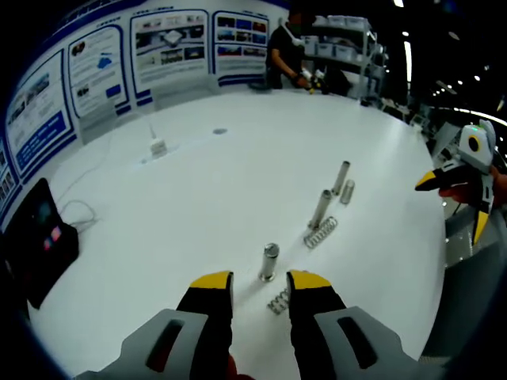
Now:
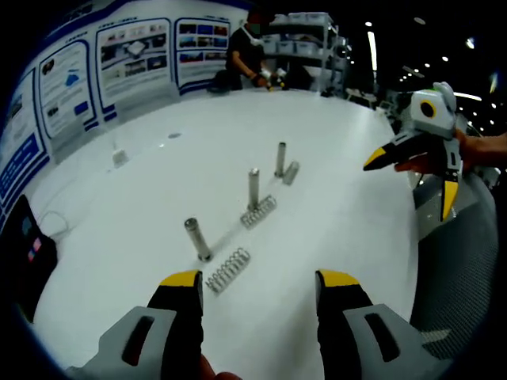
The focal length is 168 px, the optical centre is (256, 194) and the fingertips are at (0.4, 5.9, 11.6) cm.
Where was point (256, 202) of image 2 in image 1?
[319, 221]
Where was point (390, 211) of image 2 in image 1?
[427, 237]
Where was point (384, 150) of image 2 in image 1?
[434, 174]
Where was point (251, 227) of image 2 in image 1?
[313, 248]
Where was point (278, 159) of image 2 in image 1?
[339, 177]
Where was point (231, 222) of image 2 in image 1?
[293, 241]
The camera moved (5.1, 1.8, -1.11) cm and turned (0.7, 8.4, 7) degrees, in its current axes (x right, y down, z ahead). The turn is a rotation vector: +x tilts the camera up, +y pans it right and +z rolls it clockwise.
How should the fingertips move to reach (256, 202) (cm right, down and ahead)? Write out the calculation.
Match in image 1: (319, 221)
Lens distortion: too large to triangulate
Depth ≈ 20.9 cm
Right of the camera = (x - centre x) * depth / focal length = (256 - 256) * 20.9 / 168 = 0.0 cm
Down from the camera = (y - centre y) * depth / focal length = (202 - 194) * 20.9 / 168 = 1.0 cm
From the fingertips = (right, down, depth) - fingertips = (0.0, 1.0, 20.9) - (0.4, 5.9, 11.6) = (-0.4, -4.9, 9.3) cm
Between the fingers? no
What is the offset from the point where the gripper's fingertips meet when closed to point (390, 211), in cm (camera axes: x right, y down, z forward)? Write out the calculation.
Match in image 1: (427, 237)
Lens distortion: too large to triangulate
Depth ≈ 21.4 cm
Right of the camera ≈ 22.6 cm
Down from the camera ≈ 3.0 cm
From the fingertips = (right, down, depth) - fingertips = (22.6, 3.0, 21.4) - (0.4, 5.9, 11.6) = (22.2, -2.9, 9.8) cm
Between the fingers? no
